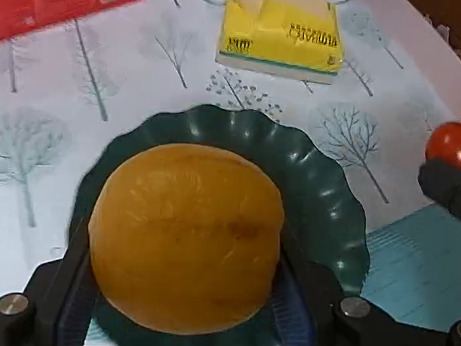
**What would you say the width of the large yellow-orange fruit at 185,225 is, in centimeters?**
5 centimeters.

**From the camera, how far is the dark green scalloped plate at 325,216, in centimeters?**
33 centimeters.

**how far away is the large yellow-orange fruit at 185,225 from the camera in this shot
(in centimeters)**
8 centimeters.

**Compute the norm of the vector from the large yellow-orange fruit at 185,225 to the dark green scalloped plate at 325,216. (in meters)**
0.28 meters.

